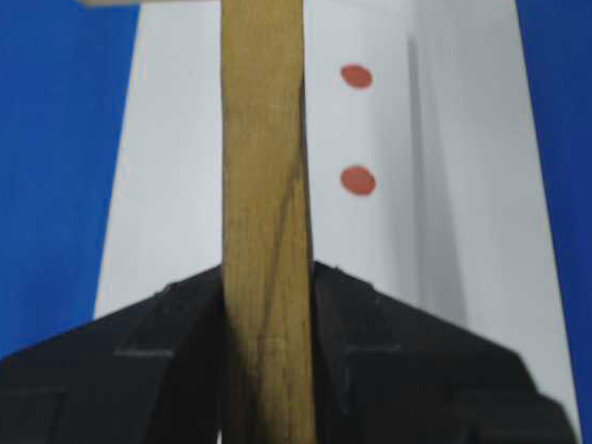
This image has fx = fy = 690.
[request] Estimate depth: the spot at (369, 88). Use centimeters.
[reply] 34.6 cm.
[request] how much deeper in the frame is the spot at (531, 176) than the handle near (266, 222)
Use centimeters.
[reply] 24.3 cm.
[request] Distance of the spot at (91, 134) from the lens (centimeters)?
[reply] 32.5 cm.
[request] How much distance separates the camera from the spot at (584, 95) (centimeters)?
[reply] 41.2 cm.
